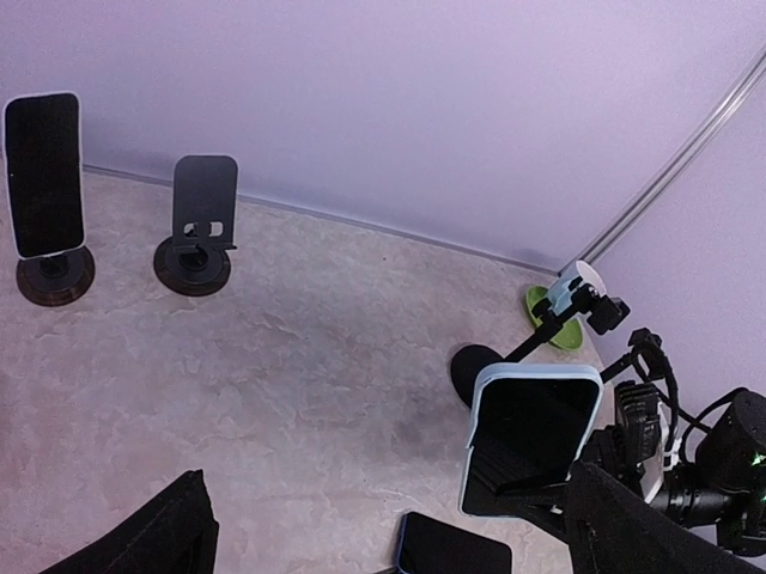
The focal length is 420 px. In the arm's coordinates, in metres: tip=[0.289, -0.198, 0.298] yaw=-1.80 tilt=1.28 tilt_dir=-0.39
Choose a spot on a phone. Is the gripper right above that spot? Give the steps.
Phone: at (41, 142)
Spot straight below the gripper: (217, 571)
Offset right in the image ~ -0.256 m
Offset up in the image ~ 0.241 m
Image right, in the arm's axes = (cos(yaw), sin(yaw)) = (cos(-1.80), sin(-1.80)) = (-0.227, -0.974)
Image up, in the arm's axes = (-sin(yaw), cos(yaw)) = (0.974, -0.227)
Move = offset right * image right + offset up * image up = -0.256 * (-0.227, -0.974) + 0.241 * (0.974, -0.227) = (0.293, 0.195) m
Goal = tip + move = (0.289, -0.198) + (0.293, 0.195) = (0.582, -0.003) m
Distance to move = sqrt(0.293**2 + 0.195**2) = 0.352 m
Lined up (within 0.02 m)? 0.352 >= 0.02, so no
